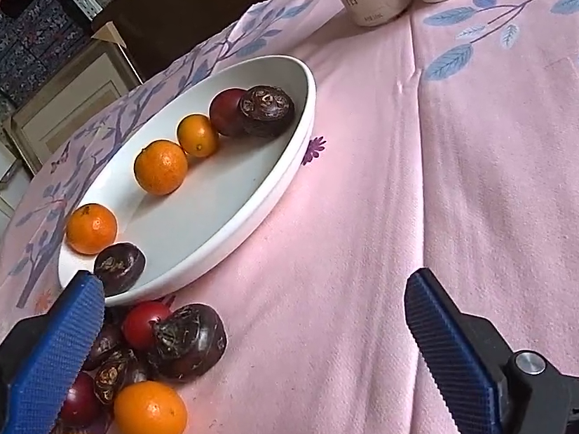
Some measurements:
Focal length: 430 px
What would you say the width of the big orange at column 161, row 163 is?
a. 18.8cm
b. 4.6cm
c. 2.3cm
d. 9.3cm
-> b
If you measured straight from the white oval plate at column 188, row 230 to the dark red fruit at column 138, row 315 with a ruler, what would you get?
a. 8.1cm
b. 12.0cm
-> a
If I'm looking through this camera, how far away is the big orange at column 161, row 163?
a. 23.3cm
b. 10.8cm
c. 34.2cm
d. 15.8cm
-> c
